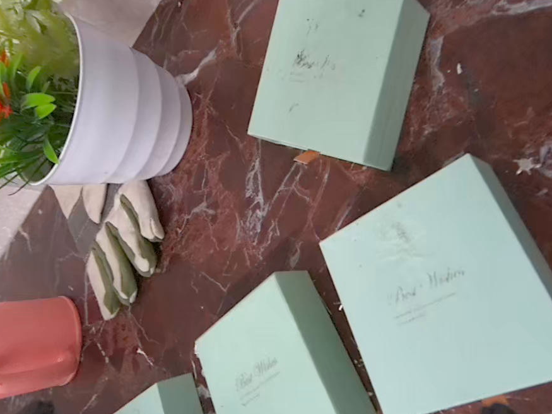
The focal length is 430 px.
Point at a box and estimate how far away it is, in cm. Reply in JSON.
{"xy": [344, 47], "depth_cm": 25.0}
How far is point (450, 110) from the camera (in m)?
0.241
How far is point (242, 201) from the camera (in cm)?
34.2
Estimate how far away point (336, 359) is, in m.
0.255
